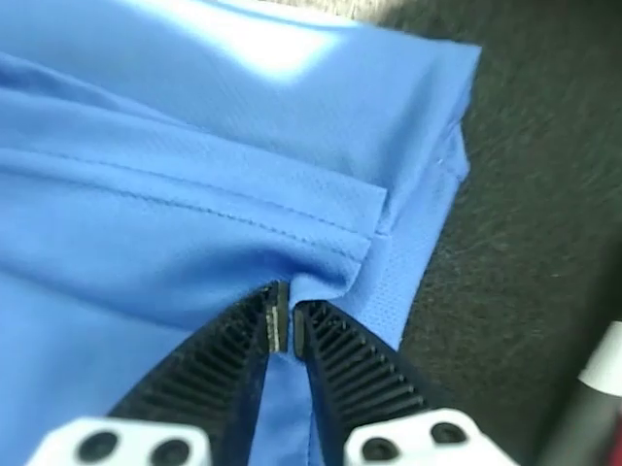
**i need the depth for the point at (513, 175)
[metres] A rough figure will do.**
0.13 m

**I'd like the distance from the camera to the point at (168, 155). [metres] A rough figure will do.**
0.12 m

**How far is the point at (366, 163) from where the picture was taken in metres? A rough figure will do.**
0.13 m

**Report the depth value at the point at (603, 451). [metres] A rough figure will do.**
0.13 m

**What's the range from the camera to the point at (96, 367) in metres? A rough figure will do.**
0.13 m

**What depth does the camera see the point at (330, 383) at in metres? A rough figure will do.**
0.09 m

**What distance separates the point at (593, 219) from the camera in metres? A rough figure will do.**
0.14 m

